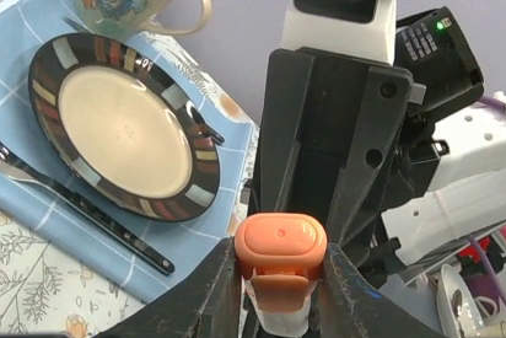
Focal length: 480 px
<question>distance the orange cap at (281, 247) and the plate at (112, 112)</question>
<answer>About 16.7 inches.</answer>
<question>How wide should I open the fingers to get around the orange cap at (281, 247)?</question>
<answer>About 0.8 inches.</answer>
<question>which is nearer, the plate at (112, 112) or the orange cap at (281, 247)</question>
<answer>The orange cap.</answer>
